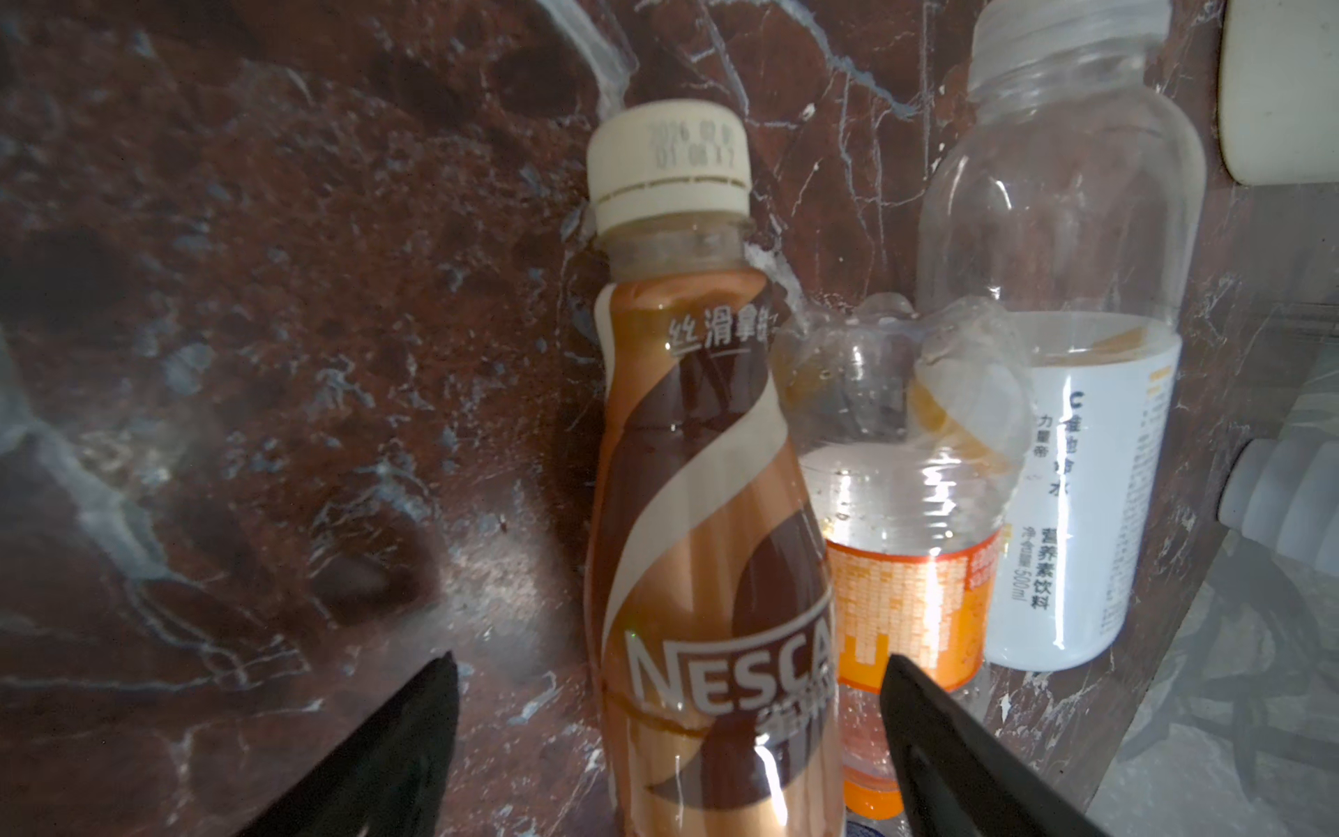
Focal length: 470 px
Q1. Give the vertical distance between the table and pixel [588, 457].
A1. Around 0.0 inches.

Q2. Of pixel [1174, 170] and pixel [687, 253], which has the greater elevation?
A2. Pixel [1174, 170].

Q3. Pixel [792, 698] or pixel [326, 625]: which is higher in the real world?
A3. Pixel [792, 698].

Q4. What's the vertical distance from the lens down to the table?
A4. Around 4.3 inches.

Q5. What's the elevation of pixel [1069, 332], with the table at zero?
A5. Around 2.0 inches.

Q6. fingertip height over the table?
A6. Around 1.7 inches.

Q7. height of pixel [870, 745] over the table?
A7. Around 2.0 inches.

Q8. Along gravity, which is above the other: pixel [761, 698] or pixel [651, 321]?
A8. Pixel [761, 698].

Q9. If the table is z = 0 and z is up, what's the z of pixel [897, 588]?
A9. Around 2.0 inches.

